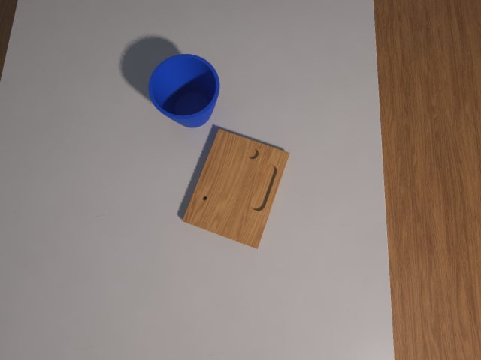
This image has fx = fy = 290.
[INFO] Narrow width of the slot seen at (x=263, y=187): 2.1 centimeters
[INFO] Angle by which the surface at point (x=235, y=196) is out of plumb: 90°
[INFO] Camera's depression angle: 79°
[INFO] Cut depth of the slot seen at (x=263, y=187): 0.4 centimeters
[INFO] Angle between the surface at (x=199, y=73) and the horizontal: 77°
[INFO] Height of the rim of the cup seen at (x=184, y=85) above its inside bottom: 6.3 centimeters
